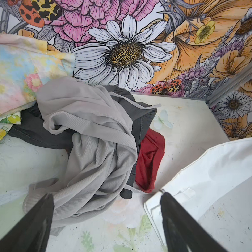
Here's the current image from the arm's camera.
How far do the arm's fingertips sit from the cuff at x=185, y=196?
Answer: The gap between the jaw tips and the cuff at x=185, y=196 is about 0.372 m.
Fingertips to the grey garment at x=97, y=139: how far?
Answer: From the end effector fingertips to the grey garment at x=97, y=139 it is 0.171 m.
